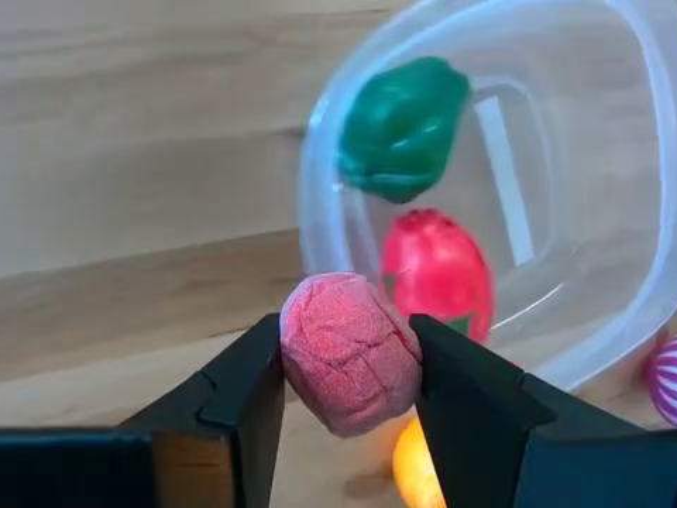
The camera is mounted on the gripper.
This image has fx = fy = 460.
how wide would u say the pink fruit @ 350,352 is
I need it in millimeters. about 32 millimeters
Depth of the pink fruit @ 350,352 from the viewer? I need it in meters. about 0.086 meters
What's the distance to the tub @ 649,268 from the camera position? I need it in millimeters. about 266 millimeters
